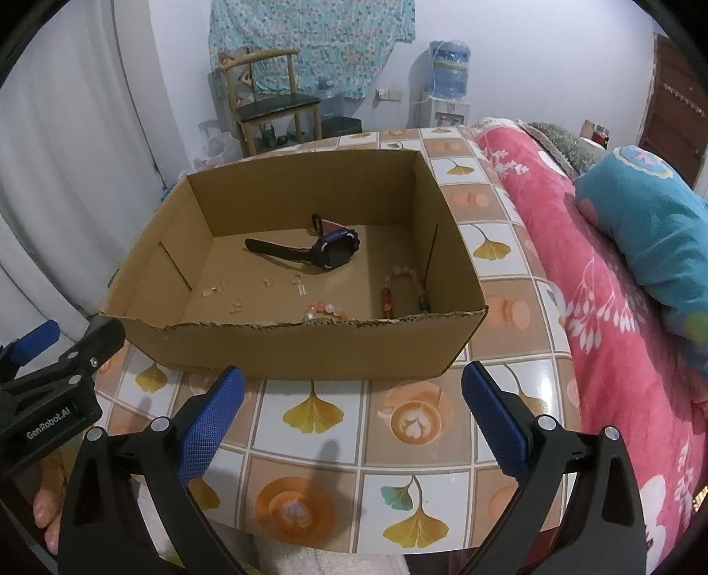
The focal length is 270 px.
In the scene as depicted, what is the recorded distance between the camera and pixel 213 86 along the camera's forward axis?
128.3cm

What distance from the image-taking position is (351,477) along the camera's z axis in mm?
186

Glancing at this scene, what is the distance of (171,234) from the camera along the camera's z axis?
0.263 meters

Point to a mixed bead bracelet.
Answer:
(401, 288)

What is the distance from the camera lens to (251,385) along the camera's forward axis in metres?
0.239

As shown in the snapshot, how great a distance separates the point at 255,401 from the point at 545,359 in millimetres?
287

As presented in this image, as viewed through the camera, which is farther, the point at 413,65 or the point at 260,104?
the point at 413,65

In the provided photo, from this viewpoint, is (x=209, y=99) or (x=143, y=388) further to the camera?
(x=209, y=99)

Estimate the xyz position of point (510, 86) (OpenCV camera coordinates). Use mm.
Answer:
(1075, -1388, 1191)

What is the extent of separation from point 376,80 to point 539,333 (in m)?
1.842

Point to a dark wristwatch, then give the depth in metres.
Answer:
[310,252], 0.295 metres

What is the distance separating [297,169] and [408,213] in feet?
0.499

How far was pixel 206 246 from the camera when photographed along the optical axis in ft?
1.132

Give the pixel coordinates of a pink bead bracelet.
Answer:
(328, 312)

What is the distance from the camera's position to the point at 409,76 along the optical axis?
4.413 ft

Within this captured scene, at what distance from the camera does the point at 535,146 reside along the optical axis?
18.21 inches

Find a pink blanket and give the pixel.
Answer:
[598, 283]

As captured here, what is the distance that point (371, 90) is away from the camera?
1.444 m

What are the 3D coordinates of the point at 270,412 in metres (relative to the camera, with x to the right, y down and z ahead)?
(-0.072, 0.108, 0.223)

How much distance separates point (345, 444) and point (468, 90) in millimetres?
1955

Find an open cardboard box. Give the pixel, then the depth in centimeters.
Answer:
(310, 350), 17.8 centimeters

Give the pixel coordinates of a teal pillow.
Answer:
(651, 230)

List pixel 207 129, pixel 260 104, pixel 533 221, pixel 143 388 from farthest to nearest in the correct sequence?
1. pixel 207 129
2. pixel 260 104
3. pixel 533 221
4. pixel 143 388
